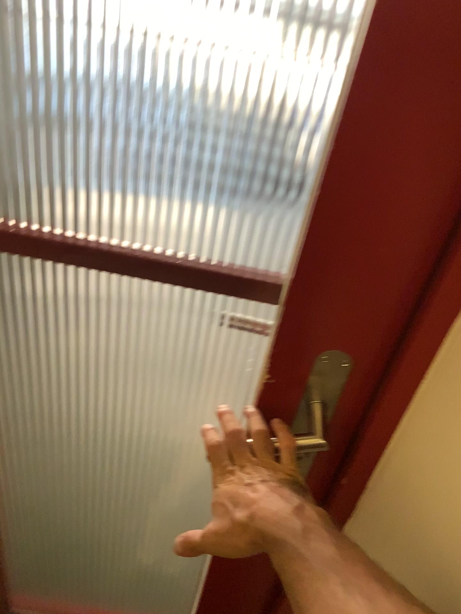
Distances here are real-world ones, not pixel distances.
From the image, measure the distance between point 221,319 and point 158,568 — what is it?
2.24ft

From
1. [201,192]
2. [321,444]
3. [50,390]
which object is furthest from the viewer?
[50,390]

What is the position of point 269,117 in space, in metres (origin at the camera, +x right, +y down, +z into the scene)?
(0.07, -0.38, 1.03)

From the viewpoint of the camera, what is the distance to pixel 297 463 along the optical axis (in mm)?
566

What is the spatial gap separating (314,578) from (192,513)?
92cm

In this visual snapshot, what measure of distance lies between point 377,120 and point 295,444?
0.32 metres

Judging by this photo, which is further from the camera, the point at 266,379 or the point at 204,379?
the point at 204,379

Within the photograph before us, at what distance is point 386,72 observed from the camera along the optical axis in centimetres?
37

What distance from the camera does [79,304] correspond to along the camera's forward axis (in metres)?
2.25

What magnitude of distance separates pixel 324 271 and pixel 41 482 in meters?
1.38

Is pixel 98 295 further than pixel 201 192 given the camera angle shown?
Yes

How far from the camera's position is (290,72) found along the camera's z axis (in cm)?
98

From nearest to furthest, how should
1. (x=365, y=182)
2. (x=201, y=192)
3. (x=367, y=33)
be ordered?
1. (x=367, y=33)
2. (x=365, y=182)
3. (x=201, y=192)

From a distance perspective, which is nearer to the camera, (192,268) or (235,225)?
(192,268)

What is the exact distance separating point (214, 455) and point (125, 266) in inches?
8.9

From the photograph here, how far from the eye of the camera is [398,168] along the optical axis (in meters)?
0.41

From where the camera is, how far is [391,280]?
47 centimetres

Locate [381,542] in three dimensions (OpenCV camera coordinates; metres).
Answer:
(0.15, 0.23, 0.50)

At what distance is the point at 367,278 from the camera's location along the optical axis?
0.47 m

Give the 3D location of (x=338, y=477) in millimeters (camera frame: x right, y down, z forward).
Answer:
(128, 206, 616)

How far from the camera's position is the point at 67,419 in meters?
1.74

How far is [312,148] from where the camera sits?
3.40ft

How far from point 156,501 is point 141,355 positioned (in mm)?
704
